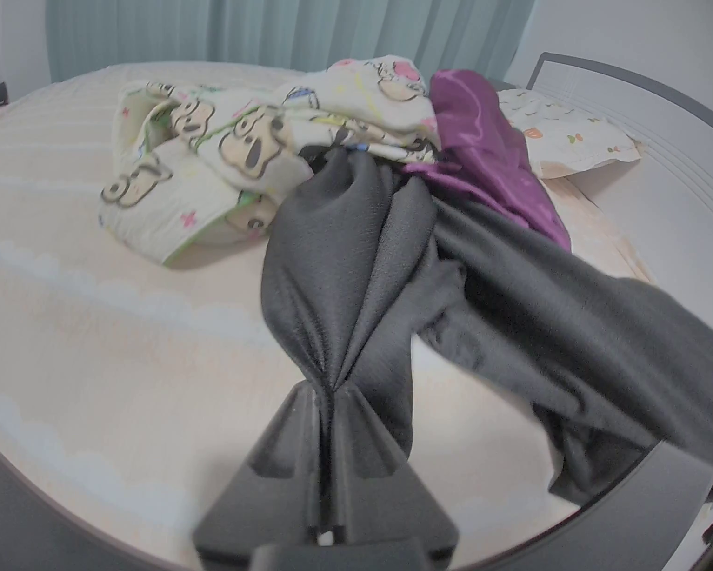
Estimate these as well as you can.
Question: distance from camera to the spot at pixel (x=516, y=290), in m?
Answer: approximately 0.106m

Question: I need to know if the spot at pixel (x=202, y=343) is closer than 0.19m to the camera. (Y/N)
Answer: Y

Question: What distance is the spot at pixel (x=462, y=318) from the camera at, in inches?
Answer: approximately 4.5in

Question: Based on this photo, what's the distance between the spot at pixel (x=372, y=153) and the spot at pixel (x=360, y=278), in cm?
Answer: approximately 8.9cm

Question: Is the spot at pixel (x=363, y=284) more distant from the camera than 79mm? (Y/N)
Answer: Y

